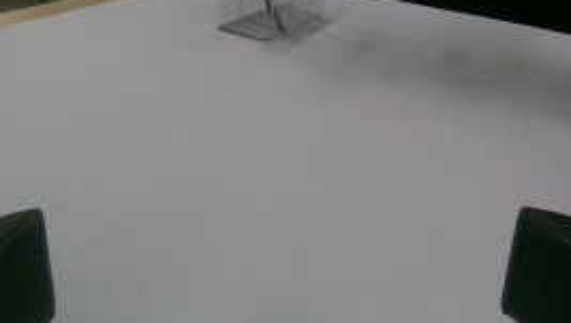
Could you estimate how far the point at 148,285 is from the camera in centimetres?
17.8

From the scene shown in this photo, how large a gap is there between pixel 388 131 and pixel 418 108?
50 mm

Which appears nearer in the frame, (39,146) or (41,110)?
(39,146)

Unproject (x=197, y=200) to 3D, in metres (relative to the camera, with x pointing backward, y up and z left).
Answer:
(-0.229, -0.019, 0.044)

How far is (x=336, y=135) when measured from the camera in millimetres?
305

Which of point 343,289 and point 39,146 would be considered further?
point 39,146

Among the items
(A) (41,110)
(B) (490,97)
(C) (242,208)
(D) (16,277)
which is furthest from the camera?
(B) (490,97)

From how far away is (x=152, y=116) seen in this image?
0.974ft

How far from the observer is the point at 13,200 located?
209 millimetres

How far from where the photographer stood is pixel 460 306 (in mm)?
194

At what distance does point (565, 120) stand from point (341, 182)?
21.3 cm

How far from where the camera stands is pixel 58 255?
18.3 centimetres

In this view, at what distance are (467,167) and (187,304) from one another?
19.5 cm

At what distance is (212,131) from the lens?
0.289m

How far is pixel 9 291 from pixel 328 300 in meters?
0.137

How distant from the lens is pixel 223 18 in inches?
17.56

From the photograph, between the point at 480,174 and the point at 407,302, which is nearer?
the point at 407,302

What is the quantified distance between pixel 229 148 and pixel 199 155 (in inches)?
0.77

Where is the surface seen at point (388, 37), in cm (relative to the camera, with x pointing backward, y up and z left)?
(-49.6, 12.5, -10.2)

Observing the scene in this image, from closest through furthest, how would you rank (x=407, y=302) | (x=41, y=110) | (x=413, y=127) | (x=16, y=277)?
1. (x=16, y=277)
2. (x=407, y=302)
3. (x=41, y=110)
4. (x=413, y=127)

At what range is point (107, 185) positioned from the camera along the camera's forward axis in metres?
0.229

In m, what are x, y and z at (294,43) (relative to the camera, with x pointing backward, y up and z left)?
(-0.450, 0.110, -0.006)

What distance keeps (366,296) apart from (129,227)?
0.354 feet
